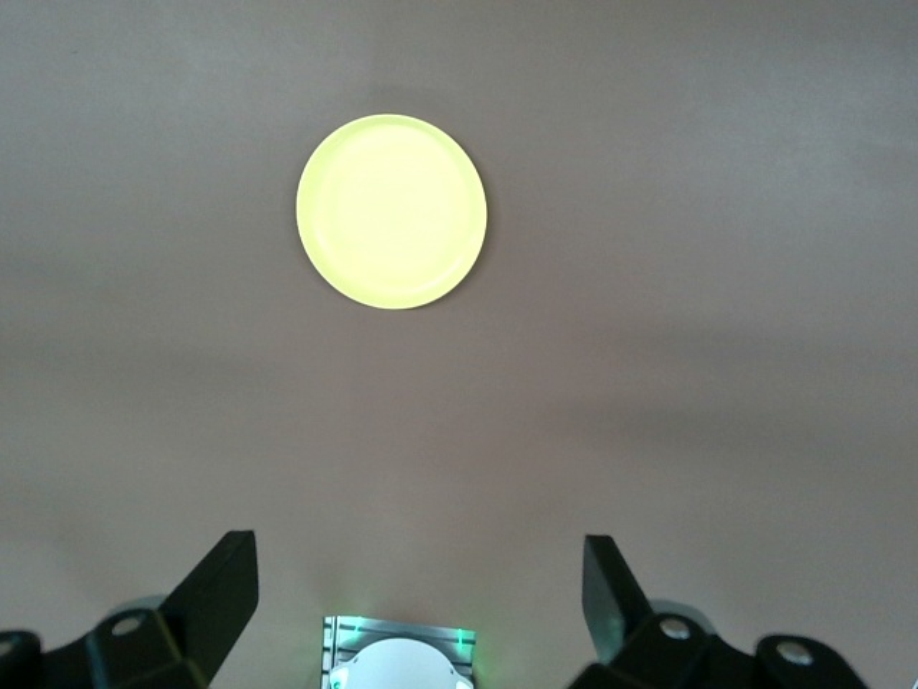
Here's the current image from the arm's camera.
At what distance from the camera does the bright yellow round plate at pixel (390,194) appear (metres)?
It's about 0.547 metres away.
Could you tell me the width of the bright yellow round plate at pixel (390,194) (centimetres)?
roughly 18.4 centimetres
